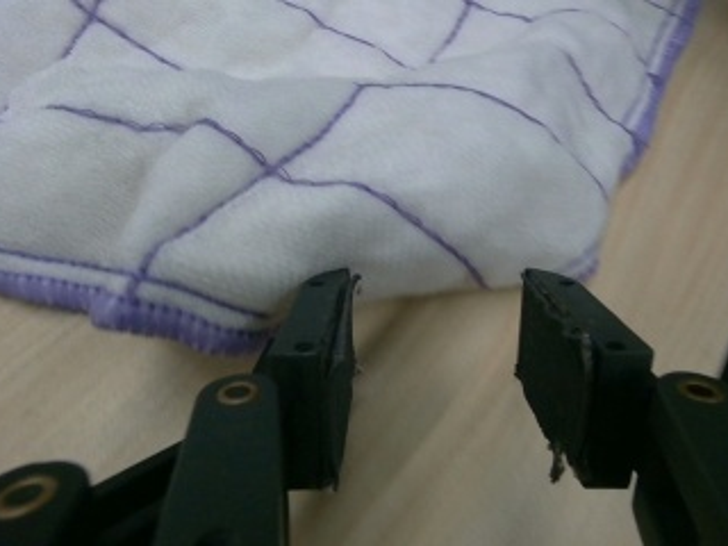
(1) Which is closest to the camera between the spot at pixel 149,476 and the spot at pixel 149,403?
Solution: The spot at pixel 149,476.
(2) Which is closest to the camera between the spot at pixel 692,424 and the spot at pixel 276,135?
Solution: The spot at pixel 692,424.
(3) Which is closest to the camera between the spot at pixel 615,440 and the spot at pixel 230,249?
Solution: The spot at pixel 615,440.
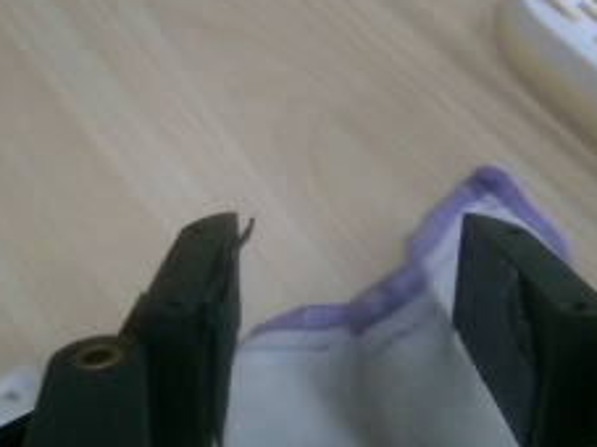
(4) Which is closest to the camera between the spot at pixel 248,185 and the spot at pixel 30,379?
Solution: The spot at pixel 30,379.
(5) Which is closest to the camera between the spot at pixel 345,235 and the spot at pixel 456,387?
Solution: The spot at pixel 456,387.
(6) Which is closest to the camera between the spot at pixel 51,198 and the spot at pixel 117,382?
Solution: The spot at pixel 117,382.
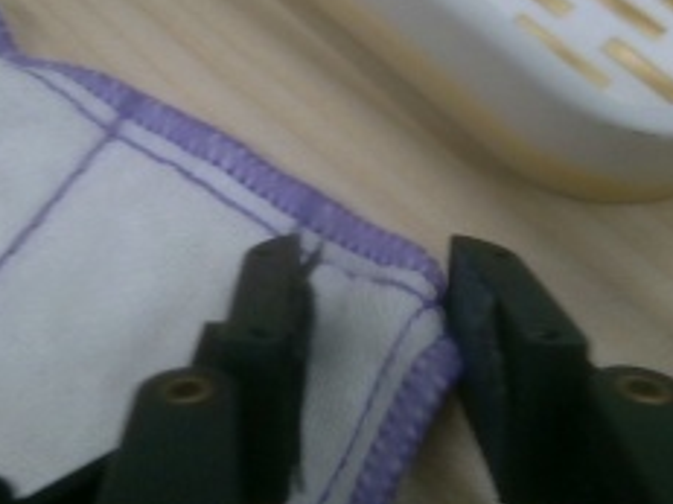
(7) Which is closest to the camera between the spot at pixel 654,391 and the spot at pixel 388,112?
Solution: The spot at pixel 654,391.
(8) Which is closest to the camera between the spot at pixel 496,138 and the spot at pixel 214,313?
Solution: The spot at pixel 214,313.
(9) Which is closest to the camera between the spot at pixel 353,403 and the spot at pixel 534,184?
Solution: The spot at pixel 353,403.
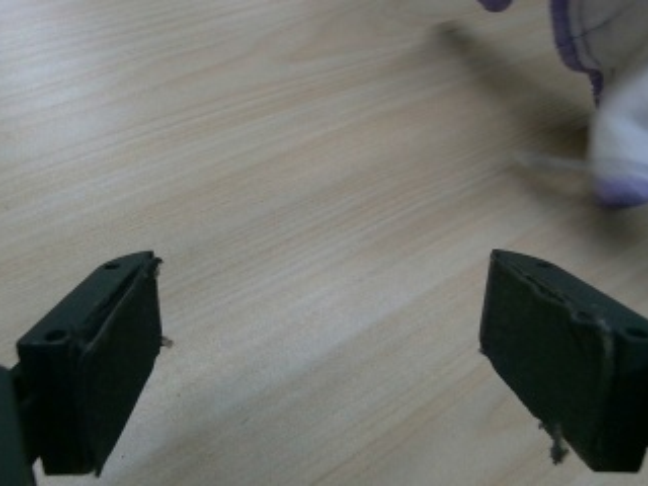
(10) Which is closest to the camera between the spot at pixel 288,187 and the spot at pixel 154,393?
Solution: The spot at pixel 154,393.
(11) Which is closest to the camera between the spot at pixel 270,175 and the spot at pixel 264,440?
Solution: The spot at pixel 264,440.
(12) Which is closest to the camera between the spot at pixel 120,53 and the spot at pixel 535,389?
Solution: The spot at pixel 535,389.
